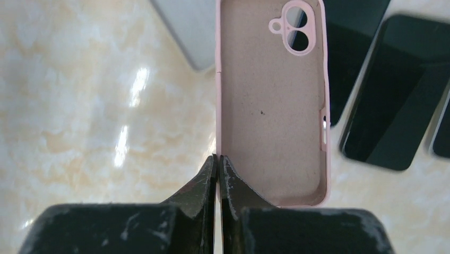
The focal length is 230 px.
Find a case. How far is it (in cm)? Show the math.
Position in the image: (272, 76)
Edge pixels: (217, 103), (328, 102)
Size in the image = sqrt((328 - 217)**2 + (103 - 102)**2) = 111 px
Physical size ~ 7.4 cm
Depth = focal length * physical size / size in the image = 230 * 7.4 / 111 = 15.3 cm
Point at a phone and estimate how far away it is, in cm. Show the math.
Position in the image: (407, 76)
Edge pixels: (375, 164), (427, 20)
Size in the image = sqrt((427 - 375)**2 + (164 - 20)**2) = 153 px
Physical size ~ 14.3 cm
Depth = focal length * physical size / size in the image = 230 * 14.3 / 153 = 21.5 cm
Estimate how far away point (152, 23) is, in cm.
24.2
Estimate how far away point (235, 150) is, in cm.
15.7
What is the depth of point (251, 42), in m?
0.151
